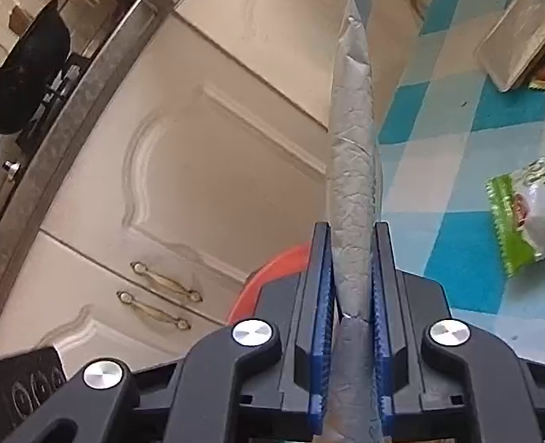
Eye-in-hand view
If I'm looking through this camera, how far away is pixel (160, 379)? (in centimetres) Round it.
approximately 8 centimetres
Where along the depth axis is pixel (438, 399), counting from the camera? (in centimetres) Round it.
approximately 7 centimetres
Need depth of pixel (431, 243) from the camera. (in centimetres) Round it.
approximately 27 centimetres
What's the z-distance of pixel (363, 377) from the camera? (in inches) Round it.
approximately 4 inches
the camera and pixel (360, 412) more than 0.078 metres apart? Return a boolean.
true
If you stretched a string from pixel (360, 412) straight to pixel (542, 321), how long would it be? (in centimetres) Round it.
approximately 13 centimetres
